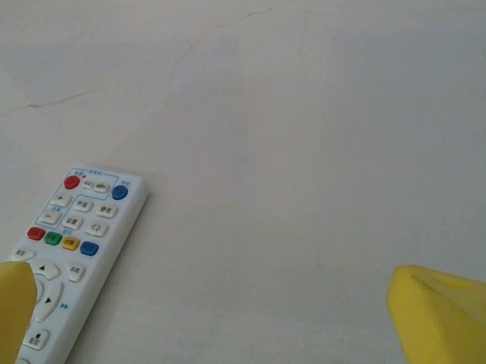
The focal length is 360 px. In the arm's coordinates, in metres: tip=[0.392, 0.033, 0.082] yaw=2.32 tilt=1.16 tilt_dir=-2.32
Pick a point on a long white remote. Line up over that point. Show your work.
Long white remote: pixel (85, 240)
Where the gripper would land: (235, 340)
Error right in the picture: about -0.068 m
Error up in the picture: about 0.041 m
Picture right, in the arm's axes = (cos(yaw), sin(yaw)) = (cos(2.32), sin(2.32)) = (-0.681, 0.732)
Picture up, in the arm's axes = (-sin(yaw), cos(yaw)) = (-0.732, -0.681)
Move = error right * picture right + error up * picture up = -0.068 * (-0.681, 0.732) + 0.041 * (-0.732, -0.681) = (0.016, -0.078) m
Target = tip + move = (0.392, 0.033) + (0.016, -0.078) = (0.408, -0.045) m
Length of the move = sqrt(0.016^2 + (-0.078)^2) = 0.080 m
Lined up already (within 0.02 m)? 0.080 >= 0.02, so no
